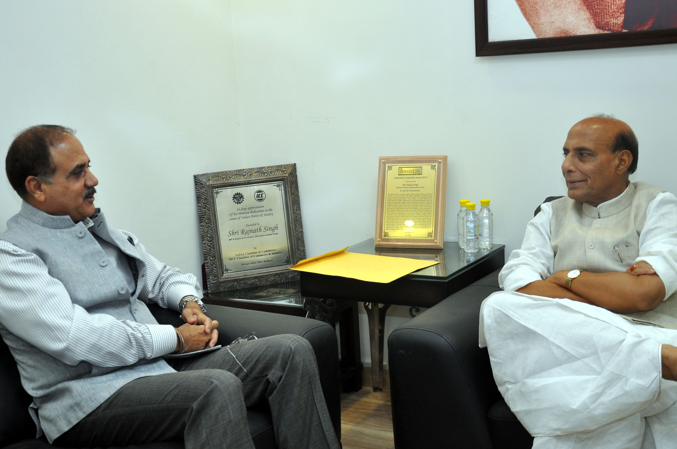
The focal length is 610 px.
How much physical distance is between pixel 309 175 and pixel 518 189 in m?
0.95

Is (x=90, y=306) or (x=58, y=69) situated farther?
(x=58, y=69)

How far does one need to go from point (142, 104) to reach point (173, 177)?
0.33 m

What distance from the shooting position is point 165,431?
4.91 ft

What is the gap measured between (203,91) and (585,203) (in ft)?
5.55

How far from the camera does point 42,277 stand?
1529 mm

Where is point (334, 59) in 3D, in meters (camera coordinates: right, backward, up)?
(-0.02, -2.73, 0.74)

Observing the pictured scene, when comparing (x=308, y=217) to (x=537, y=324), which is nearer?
(x=537, y=324)

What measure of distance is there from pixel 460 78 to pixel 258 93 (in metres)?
0.97

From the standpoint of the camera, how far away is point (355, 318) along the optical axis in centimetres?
281

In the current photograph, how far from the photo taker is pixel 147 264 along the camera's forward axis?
2.02m

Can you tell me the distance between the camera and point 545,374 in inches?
60.3

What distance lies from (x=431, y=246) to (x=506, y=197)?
359mm

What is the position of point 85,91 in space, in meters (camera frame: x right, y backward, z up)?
(-0.92, -2.18, 0.48)

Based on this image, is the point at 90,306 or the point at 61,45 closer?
the point at 90,306

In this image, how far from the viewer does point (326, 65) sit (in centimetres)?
275

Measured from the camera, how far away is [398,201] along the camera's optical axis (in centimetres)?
257

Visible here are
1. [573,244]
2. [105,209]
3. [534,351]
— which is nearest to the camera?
[534,351]

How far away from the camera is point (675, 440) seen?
1437 millimetres

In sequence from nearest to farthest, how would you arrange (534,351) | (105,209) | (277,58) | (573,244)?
(534,351) < (573,244) < (105,209) < (277,58)

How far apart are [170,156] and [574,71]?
1.63 meters

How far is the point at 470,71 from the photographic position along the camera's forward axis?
247 centimetres

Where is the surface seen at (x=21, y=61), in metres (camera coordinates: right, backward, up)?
(-1.03, -1.95, 0.53)
